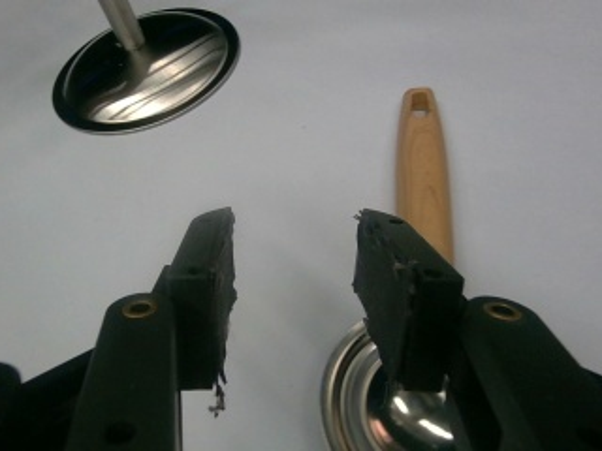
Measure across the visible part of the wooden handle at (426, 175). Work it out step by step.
Physical size ≈ 2.1 cm
Opposite edges: (397, 177), (446, 174)
Size in the image = √((446 - 397)² + (177 - 174)²) = 49 px
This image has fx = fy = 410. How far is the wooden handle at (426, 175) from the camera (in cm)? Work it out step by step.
Distance from the camera = focal length · physical size / size in the image = 410 · 2.1 / 49 = 17.6 cm
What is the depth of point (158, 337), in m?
0.065
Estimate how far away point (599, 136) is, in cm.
20.0
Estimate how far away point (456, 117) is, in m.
0.224
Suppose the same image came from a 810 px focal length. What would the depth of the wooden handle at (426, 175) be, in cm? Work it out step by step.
Distance from the camera = focal length · physical size / size in the image = 810 · 2.1 / 49 = 34.7 cm
